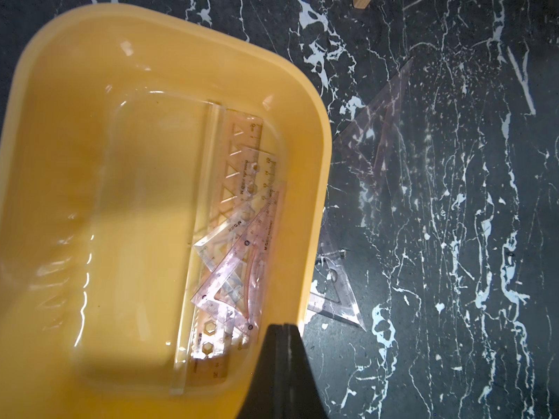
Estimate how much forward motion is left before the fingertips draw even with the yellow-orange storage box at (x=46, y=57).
About 6.9 cm.

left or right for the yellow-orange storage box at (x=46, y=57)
Left.

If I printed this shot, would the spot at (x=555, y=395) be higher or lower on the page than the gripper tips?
Lower.

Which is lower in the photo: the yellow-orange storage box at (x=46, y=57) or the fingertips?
The fingertips.

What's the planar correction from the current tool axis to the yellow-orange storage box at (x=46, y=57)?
Left 11.5 cm / up 9.7 cm.

